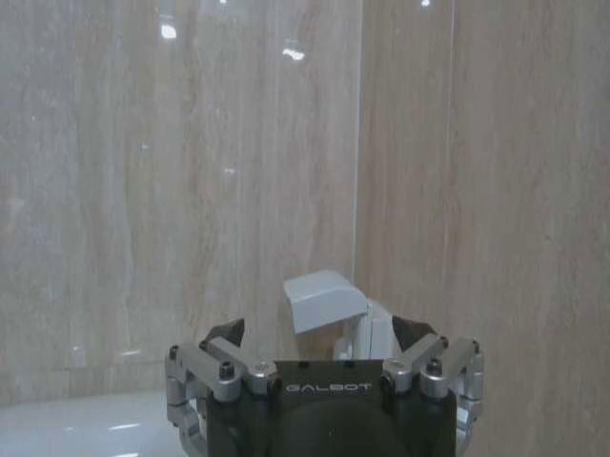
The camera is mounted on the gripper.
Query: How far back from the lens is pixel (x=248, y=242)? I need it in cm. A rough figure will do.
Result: About 47 cm
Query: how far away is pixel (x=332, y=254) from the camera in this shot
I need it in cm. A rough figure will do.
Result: About 50 cm
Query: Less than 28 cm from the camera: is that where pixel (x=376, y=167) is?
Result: No
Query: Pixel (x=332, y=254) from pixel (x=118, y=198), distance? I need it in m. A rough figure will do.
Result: About 0.32 m
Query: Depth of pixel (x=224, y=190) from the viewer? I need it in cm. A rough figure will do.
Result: About 47 cm
